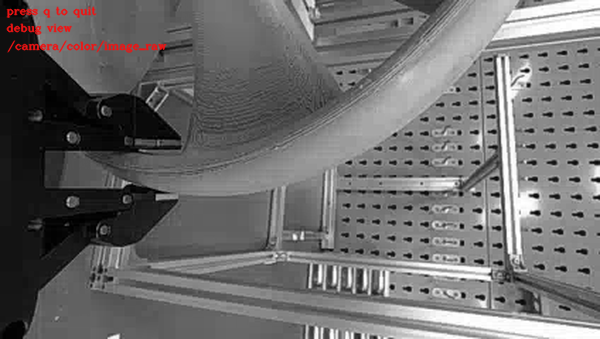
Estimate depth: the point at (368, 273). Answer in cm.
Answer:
Along the camera's viewing axis, the point at (368, 273) is 86 cm out.
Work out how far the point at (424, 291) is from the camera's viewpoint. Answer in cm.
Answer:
The camera sees the point at (424, 291) at a depth of 92 cm.
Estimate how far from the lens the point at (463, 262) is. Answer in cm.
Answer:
Relative to the camera, the point at (463, 262) sits at a depth of 89 cm.
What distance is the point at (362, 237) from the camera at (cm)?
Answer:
Seen from the camera, the point at (362, 237) lies at a depth of 100 cm.
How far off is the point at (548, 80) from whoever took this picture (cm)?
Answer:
The image puts the point at (548, 80) at a depth of 89 cm.
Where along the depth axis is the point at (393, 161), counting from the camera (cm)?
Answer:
The camera sees the point at (393, 161) at a depth of 101 cm.
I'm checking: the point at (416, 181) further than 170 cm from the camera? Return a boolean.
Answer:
false
